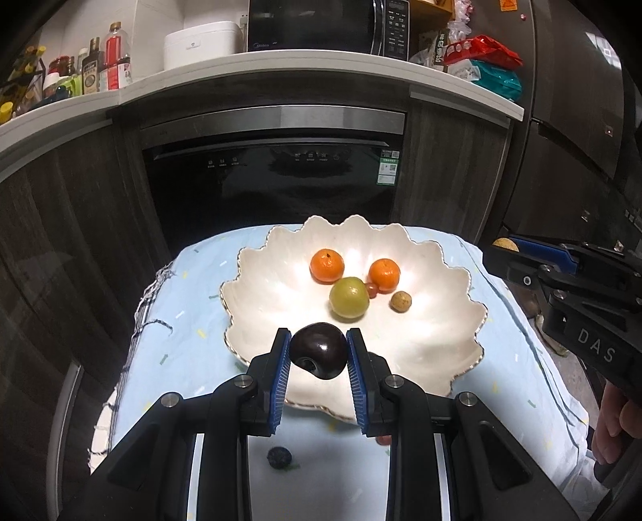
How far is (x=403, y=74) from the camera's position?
13.00 inches

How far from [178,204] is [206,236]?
0.11 metres

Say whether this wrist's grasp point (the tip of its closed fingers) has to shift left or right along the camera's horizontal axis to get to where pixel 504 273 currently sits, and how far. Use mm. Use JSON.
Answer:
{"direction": "right", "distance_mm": 109}

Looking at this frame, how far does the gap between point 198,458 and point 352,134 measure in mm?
570

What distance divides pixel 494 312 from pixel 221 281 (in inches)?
16.18

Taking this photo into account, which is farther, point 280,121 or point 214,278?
point 280,121

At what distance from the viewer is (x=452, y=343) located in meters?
0.23

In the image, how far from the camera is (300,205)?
1.813 ft

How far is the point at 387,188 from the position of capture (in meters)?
0.53

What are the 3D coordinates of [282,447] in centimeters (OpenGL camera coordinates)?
(-3.1, -15.1, -17.4)

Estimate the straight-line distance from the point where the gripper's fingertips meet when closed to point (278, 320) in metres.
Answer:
0.16

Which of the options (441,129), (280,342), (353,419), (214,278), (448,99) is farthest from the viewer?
(441,129)

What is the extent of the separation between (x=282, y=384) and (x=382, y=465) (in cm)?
16.7

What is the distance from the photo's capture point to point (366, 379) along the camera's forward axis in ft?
0.25

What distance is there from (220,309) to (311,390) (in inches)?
6.40

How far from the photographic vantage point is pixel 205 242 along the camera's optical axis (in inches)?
16.08

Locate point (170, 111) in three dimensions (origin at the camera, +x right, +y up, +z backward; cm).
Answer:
(-30.3, 33.6, -35.6)

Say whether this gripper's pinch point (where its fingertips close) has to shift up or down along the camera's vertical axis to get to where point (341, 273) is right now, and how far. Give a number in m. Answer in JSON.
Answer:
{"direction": "up", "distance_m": 0.035}

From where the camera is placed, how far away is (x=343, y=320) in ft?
0.94

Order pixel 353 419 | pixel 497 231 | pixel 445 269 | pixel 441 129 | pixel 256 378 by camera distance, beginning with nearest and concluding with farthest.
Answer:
pixel 256 378, pixel 353 419, pixel 445 269, pixel 441 129, pixel 497 231

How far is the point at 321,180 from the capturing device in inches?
20.24

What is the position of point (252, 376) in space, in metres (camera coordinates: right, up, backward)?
(-0.023, -0.036, -0.079)

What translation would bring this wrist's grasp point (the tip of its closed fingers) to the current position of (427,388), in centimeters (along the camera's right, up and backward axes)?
(9.8, -6.8, -5.6)

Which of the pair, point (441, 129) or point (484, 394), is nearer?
point (484, 394)

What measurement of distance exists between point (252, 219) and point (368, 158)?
11.85 inches

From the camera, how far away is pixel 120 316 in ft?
1.31

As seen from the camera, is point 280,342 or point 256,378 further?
point 280,342
